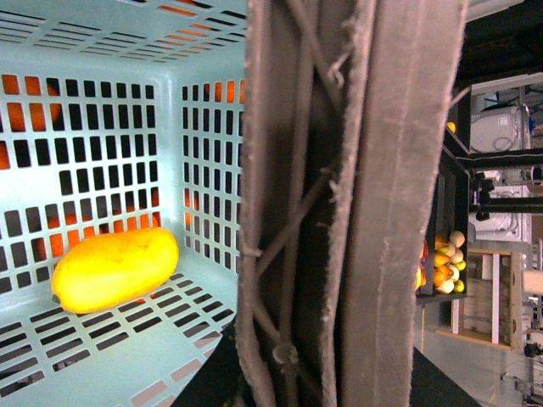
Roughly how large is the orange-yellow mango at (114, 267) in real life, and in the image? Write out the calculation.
True span ~ 10.1 cm
Endpoints: (52, 288), (177, 246)
Span in pixels = sqrt((177 - 52)**2 + (288 - 246)**2) = 132 px
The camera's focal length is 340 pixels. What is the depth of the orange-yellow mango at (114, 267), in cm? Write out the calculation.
Depth = focal length * true span / span in pixels = 340 * 10.1 / 132 = 26.0 cm
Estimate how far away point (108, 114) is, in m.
0.285
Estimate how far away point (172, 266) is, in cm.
30.0
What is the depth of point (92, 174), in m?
0.272
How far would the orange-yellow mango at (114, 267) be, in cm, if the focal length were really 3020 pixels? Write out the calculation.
Depth = focal length * true span / span in pixels = 3020 * 10.1 / 132 = 231.1 cm
